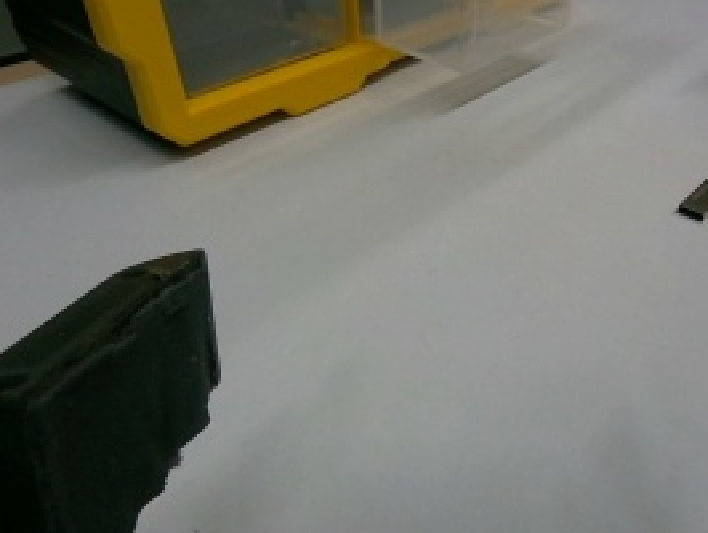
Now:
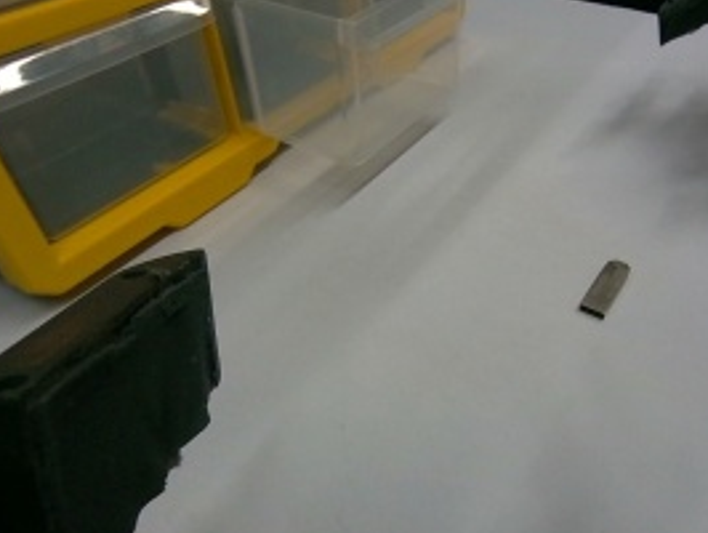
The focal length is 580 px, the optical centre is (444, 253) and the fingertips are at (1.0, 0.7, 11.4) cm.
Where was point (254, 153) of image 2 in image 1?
[368, 62]
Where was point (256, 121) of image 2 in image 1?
[375, 33]
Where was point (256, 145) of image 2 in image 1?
[372, 54]
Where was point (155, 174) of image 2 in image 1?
[278, 63]
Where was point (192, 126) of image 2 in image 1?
[314, 35]
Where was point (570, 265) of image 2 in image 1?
[670, 177]
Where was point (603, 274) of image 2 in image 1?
[704, 185]
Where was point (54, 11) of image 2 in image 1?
out of view
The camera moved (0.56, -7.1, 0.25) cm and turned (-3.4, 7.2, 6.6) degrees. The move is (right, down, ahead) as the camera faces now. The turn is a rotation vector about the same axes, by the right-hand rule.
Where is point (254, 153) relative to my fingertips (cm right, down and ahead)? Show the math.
Same point in image 1: (368, 62)
Lens distortion: small
With the camera's turn undone = (368, 62) rotated by (3.4, -7.2, -6.6) degrees = (265, 32)
Disparity in y = 32 - 153 = -121 px
Pixels from centre = 32 - 253 = -221 px
Depth = (focal length * move down - pixels from centre * move ahead) / disparity = (580 * (-7.1) - (-221) * 0.25) / (-121) = (-4118 - (-55.25)) / (-121) = -4062.75 / (-121) = 33.6 cm
Right of the camera = (x - centre x) * depth / focal length = (254 - 444) * 33.6 / 580 = -11.0 cm
Down from the camera = (y - centre y) * depth / focal length = (153 - 253) * 33.6 / 580 = -5.8 cm
From the fingertips = (right, down, depth) - fingertips = (-11.0, -5.8, 33.6) - (1.0, 0.7, 11.4) = (-12.0, -6.5, 22.2) cm
Would closing now pinch that exact spot? no
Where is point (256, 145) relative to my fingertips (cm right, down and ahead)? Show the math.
Same point in image 1: (372, 54)
Lens distortion: small
With the camera's turn undone = (372, 54) rotated by (3.4, -7.2, -6.6) degrees = (268, 23)
Disparity in y = 23 - 145 = -122 px
Pixels from centre = 23 - 253 = -230 px
Depth = (focal length * move down - pixels from centre * move ahead) / disparity = (580 * (-7.1) - (-230) * 0.25) / (-122) = (-4118 - (-57.5)) / (-122) = -4060.5 / (-122) = 33.3 cm
Right of the camera = (x - centre x) * depth / focal length = (256 - 444) * 33.3 / 580 = -10.8 cm
Down from the camera = (y - centre y) * depth / focal length = (145 - 253) * 33.3 / 580 = -6.2 cm
From the fingertips = (right, down, depth) - fingertips = (-10.8, -6.2, 33.3) - (1.0, 0.7, 11.4) = (-11.8, -6.9, 21.9) cm
Would closing now pinch that exact spot? no
